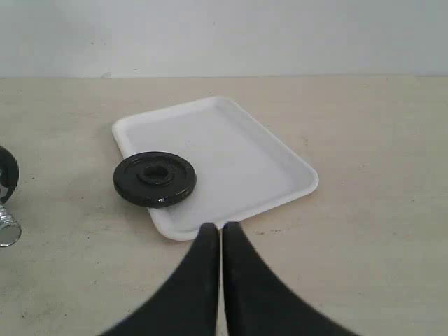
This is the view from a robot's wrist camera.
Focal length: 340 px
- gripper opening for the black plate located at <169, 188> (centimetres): 9.0
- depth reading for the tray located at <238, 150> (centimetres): 47.2
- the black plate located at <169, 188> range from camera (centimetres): 37.8
